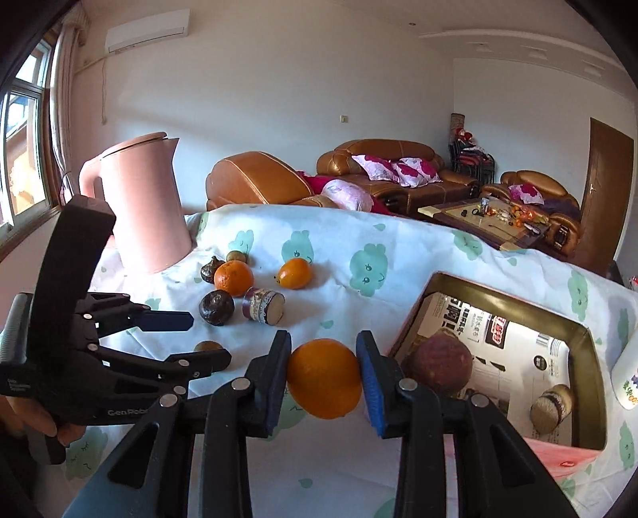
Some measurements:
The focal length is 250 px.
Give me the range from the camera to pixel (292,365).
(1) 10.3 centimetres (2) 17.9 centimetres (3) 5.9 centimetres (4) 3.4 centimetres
1
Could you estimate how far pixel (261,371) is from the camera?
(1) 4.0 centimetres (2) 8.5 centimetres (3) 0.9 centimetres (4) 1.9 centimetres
2
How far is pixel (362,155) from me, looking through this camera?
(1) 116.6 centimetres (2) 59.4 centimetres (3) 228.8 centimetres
3
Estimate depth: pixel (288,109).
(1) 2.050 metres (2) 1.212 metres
1
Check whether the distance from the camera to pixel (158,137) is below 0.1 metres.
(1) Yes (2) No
2
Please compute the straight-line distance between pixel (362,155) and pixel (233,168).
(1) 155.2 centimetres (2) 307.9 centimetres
1
